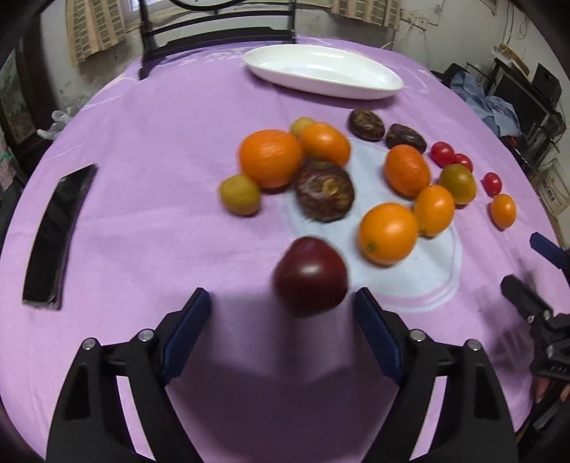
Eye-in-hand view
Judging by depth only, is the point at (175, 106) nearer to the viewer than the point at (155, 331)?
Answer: No.
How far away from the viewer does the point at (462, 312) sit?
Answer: 11.2 centimetres.
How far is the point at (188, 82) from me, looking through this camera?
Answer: 26.1 centimetres.
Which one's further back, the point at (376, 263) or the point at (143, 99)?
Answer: The point at (143, 99).
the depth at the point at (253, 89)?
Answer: 24.1 centimetres.
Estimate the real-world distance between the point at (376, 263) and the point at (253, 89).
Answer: 25.4 centimetres.
